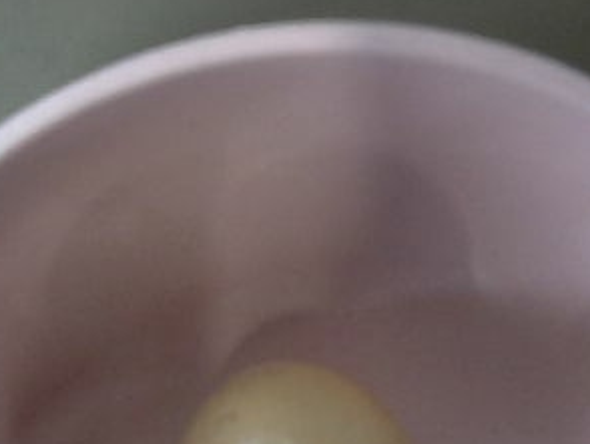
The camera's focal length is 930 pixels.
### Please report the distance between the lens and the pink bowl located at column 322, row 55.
110 millimetres.

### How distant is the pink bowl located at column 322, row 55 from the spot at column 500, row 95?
Roughly 23 millimetres.

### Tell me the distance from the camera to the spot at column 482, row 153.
Close to 132 millimetres.

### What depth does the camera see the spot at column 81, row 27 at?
I'd say 157 millimetres.

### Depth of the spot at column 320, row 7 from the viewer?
That's 158 millimetres.

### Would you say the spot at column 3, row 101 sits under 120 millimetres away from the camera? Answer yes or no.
no

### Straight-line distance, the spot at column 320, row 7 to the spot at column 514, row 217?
Roughly 49 millimetres.

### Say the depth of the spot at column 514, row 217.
Roughly 142 millimetres from the viewpoint.

